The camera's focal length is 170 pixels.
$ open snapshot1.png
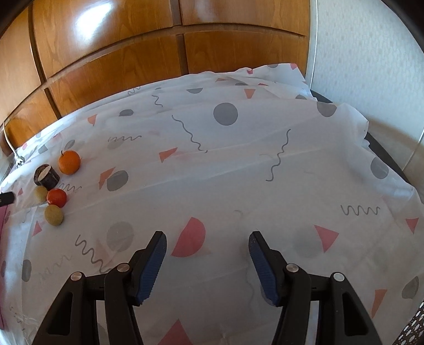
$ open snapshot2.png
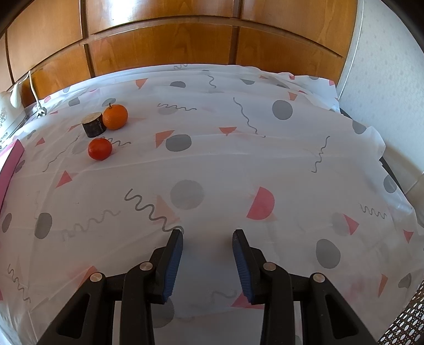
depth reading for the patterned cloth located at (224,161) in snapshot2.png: 18 cm.
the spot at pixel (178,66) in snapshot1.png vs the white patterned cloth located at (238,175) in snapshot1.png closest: The white patterned cloth located at (238,175) in snapshot1.png.
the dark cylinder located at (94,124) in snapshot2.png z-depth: 20 cm.
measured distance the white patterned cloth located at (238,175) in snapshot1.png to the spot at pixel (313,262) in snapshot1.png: 11 cm.
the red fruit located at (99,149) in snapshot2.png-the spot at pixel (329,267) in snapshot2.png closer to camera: The spot at pixel (329,267) in snapshot2.png.
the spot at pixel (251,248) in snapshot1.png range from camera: 11 cm.
